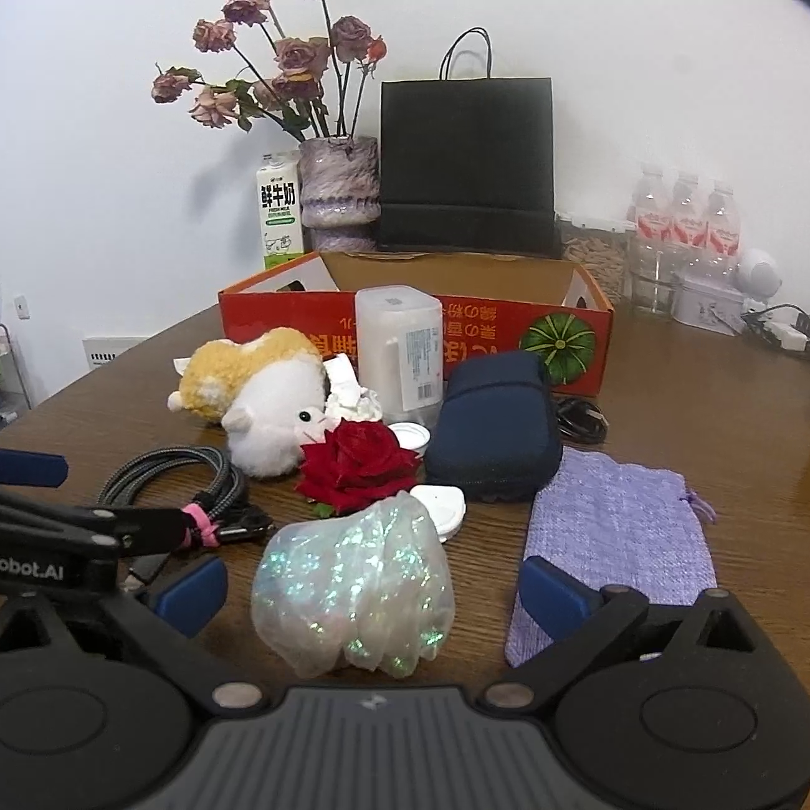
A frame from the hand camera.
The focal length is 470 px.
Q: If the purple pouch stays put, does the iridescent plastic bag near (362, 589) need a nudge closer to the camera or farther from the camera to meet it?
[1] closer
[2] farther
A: [2]
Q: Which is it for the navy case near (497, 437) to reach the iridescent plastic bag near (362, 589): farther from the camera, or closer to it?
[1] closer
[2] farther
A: [1]
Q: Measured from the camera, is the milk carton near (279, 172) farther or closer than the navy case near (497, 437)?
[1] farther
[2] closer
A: [1]
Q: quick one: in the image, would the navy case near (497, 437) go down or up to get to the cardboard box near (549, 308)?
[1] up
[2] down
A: [1]
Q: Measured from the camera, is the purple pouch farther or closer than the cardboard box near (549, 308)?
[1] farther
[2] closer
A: [2]
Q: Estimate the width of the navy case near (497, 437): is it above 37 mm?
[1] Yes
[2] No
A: [1]
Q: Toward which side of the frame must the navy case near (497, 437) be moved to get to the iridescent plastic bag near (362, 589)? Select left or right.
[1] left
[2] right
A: [1]
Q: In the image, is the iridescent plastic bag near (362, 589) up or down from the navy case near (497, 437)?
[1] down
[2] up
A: [1]
